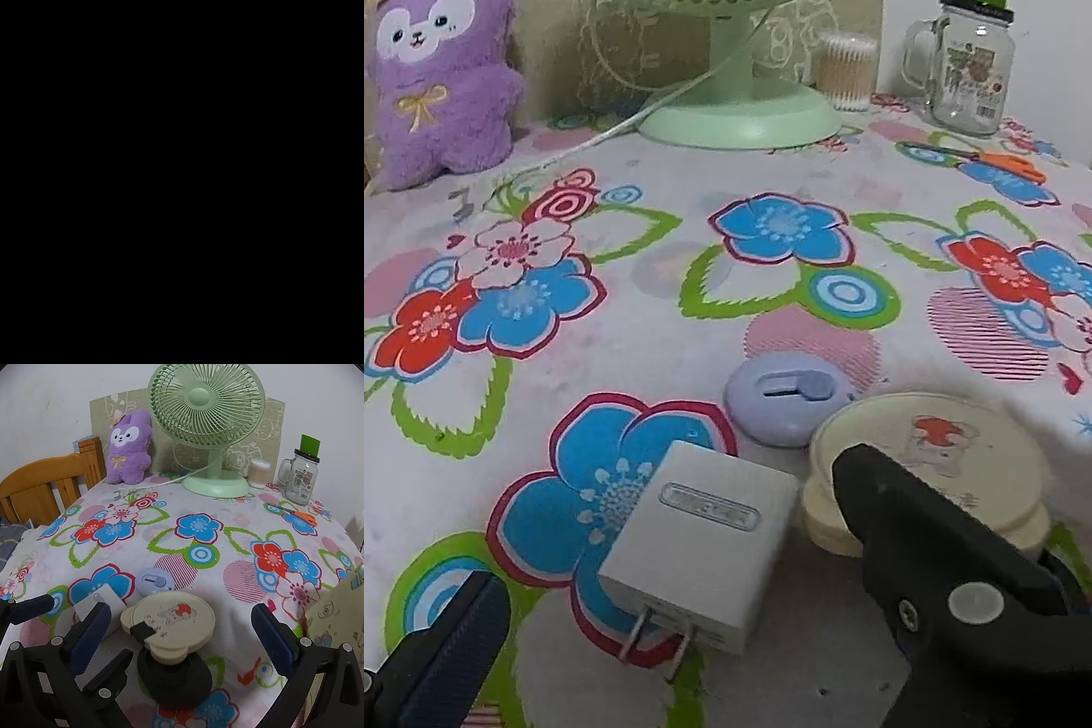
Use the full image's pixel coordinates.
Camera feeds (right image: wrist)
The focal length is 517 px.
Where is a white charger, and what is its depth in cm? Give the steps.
Position in the image: (702, 546)
Edges: (626, 521), (769, 574)
Span in the image = √((769 − 626)² + (574 − 521)²) = 153 px
True span ≈ 3.8 cm
Distance from the camera = focal length × true span ÷ span in the image = 517 × 3.8 ÷ 153 = 12.8 cm
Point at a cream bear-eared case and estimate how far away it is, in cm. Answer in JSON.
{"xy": [932, 466], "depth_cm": 13.5}
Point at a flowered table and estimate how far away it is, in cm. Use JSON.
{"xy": [609, 286], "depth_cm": 23.1}
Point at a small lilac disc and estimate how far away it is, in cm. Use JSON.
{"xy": [782, 400], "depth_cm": 17.3}
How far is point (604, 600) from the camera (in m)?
0.14
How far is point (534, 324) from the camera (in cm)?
21.7
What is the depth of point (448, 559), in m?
0.15
